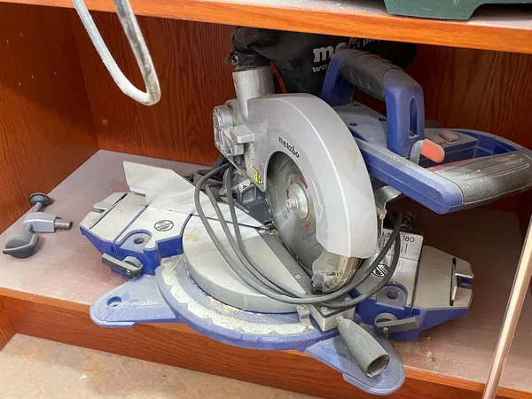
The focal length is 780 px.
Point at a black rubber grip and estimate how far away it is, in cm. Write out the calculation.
Location: (366, 72)
Edge pixels: (345, 58), (383, 82)
Span in the image = √((383 - 345)² + (82 - 58)²) = 45 px
Physical span ≈ 5.6 cm
Distance from the camera = focal length · physical span / span in the image = 780 · 5.6 / 45 = 97.1 cm
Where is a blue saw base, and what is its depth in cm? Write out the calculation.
Location: (234, 323)
Edge pixels: (101, 296), (402, 371)
Span in the image = √((402 - 101)² + (371 - 296)²) = 310 px
Physical span ≈ 40.6 cm
Distance from the camera = focal length · physical span / span in the image = 780 · 40.6 / 310 = 102.2 cm
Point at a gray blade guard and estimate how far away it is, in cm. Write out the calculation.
Location: (318, 167)
Edge pixels: (267, 96), (373, 252)
Span in the image = √((373 - 267)² + (252 - 96)²) = 189 px
Physical span ≈ 22.2 cm
Distance from the camera = focal length · physical span / span in the image = 780 · 22.2 / 189 = 91.6 cm
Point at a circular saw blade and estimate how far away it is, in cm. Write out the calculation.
Location: (293, 209)
Edge pixels: (277, 154), (310, 269)
Span in the image = √((310 - 277)² + (269 - 154)²) = 120 px
Physical span ≈ 16.2 cm
Distance from the camera = focal length · physical span / span in the image = 780 · 16.2 / 120 = 105.3 cm
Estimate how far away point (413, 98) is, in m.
0.91
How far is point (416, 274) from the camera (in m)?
1.05
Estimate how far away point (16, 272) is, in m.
1.18
